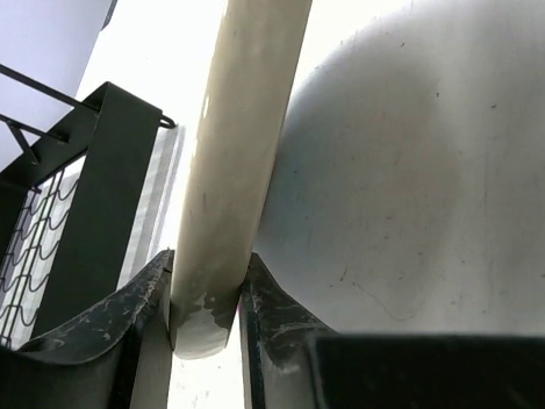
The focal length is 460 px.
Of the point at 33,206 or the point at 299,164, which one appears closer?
the point at 299,164

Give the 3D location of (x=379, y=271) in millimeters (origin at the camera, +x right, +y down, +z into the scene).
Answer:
(46, 29, 204)

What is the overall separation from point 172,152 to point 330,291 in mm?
218

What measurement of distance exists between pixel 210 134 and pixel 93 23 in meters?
0.816

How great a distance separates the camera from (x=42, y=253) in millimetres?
489

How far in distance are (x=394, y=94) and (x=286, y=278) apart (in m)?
0.108

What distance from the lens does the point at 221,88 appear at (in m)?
0.085

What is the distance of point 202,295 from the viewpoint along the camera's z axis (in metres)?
0.105

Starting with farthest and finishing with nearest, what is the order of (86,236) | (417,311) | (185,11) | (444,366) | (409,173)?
(185,11)
(86,236)
(409,173)
(417,311)
(444,366)

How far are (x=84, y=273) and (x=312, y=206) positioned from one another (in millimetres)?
169

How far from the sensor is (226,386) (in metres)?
0.242

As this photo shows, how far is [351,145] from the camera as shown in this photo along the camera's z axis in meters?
0.242

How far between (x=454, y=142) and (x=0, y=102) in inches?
26.45

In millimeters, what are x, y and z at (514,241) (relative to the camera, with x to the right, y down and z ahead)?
(86, 13, 171)

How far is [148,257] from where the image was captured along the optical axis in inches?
13.74

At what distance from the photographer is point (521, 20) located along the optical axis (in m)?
0.202

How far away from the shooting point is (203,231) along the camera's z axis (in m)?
0.096

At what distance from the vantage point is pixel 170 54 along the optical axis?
47.1 cm

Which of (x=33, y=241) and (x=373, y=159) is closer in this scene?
(x=373, y=159)

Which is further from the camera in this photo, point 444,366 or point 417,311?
point 417,311

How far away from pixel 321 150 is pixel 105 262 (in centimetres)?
17.4

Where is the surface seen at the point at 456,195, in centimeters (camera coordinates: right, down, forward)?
(7.4, -0.3, 19.2)

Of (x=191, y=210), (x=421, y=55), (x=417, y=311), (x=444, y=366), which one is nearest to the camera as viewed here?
(x=444, y=366)
